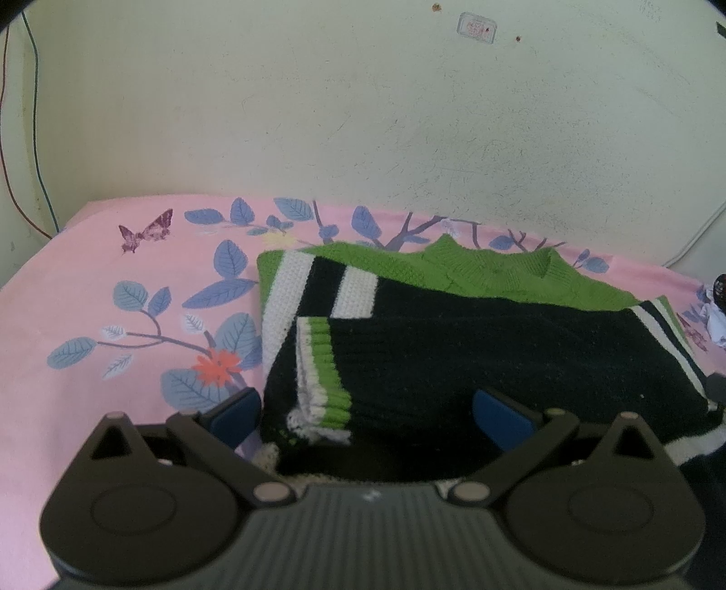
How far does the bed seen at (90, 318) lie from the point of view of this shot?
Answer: About 17.4 cm.
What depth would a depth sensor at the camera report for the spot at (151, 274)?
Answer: About 21.8 cm.
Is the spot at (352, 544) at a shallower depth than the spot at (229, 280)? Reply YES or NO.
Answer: YES.
